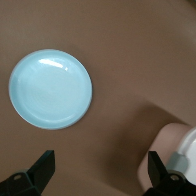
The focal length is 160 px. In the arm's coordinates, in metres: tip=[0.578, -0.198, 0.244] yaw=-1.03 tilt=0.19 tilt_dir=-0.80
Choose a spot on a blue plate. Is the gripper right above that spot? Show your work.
Blue plate: at (51, 87)
Going straight down, the gripper lands at: (89, 120)
Gap right in the image ≈ -0.089 m
Gap up in the image ≈ 0.085 m
Image right, in the arm's axes = (cos(yaw), sin(yaw)) = (cos(-1.03), sin(-1.03)) = (0.515, -0.857)
Image up, in the arm's axes = (-sin(yaw), cos(yaw)) = (0.857, 0.515)
Move = gap right × image right + gap up × image up = -0.089 × (0.515, -0.857) + 0.085 × (0.857, 0.515) = (0.027, 0.120) m
Goal = tip + move = (0.578, -0.198) + (0.027, 0.120) = (0.605, -0.078) m
Length of the move = √(0.027² + 0.120²) = 0.123 m
Lined up (within 0.02 m)? 0.123 ≥ 0.02, so no
